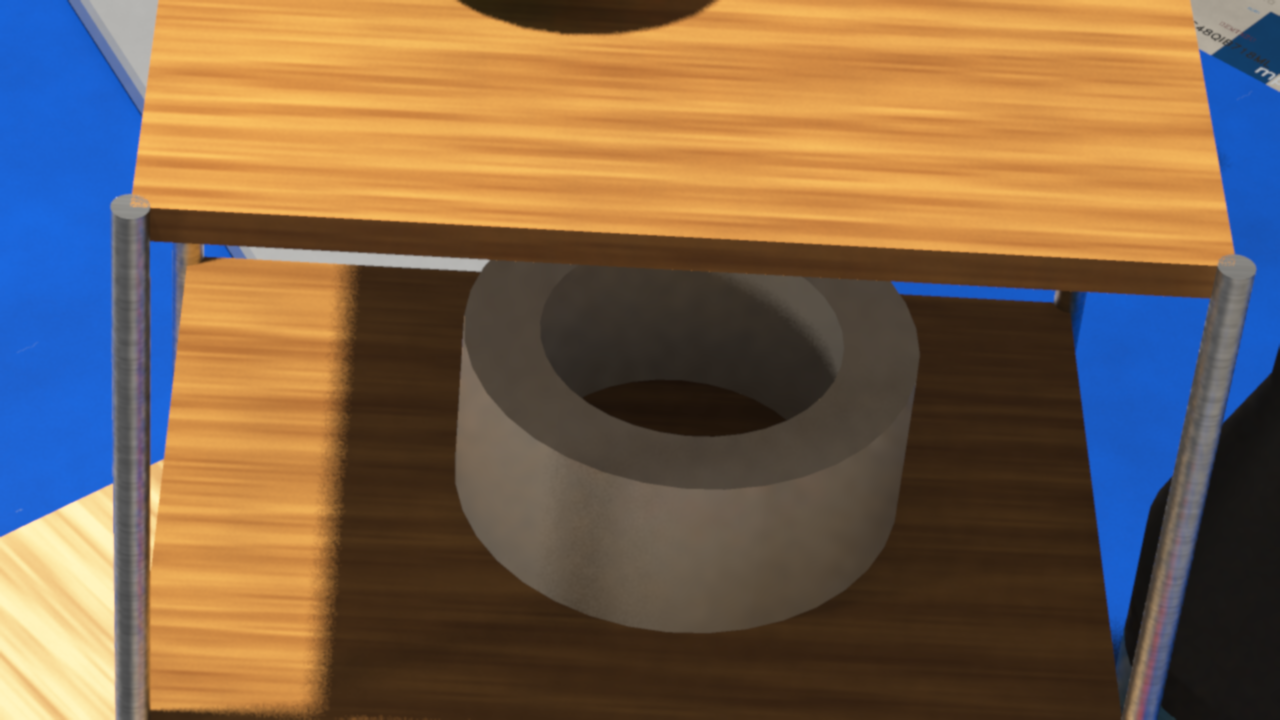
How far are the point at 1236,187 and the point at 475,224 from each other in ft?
2.01

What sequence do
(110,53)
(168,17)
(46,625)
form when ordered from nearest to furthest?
1. (168,17)
2. (46,625)
3. (110,53)

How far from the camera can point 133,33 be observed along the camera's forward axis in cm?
147.3

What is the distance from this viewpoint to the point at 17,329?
4.496 feet

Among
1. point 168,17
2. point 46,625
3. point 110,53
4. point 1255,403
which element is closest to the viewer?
point 168,17

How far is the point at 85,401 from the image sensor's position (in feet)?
4.42

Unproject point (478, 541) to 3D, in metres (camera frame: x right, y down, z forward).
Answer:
(-0.041, 0.046, 1.067)

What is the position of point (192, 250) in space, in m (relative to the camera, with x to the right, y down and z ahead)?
(-0.120, -0.029, 1.137)

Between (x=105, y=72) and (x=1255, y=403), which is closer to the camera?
(x=1255, y=403)

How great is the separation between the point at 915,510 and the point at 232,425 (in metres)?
0.18

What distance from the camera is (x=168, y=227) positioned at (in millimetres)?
912

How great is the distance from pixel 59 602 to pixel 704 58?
392 mm

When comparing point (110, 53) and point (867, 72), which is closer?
point (867, 72)

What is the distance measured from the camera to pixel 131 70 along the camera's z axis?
1.46 meters

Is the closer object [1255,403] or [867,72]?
[867,72]

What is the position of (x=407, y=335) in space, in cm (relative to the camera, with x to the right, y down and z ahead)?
(-6.1, -0.6, 112.5)

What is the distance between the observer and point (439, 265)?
1390 millimetres

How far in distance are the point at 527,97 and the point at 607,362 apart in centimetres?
17.3

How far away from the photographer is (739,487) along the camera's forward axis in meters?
1.02

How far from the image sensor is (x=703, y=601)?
3.415ft

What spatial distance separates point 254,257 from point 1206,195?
0.51m

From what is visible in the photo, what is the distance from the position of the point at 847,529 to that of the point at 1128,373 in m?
0.37

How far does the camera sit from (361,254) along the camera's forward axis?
1.39 metres
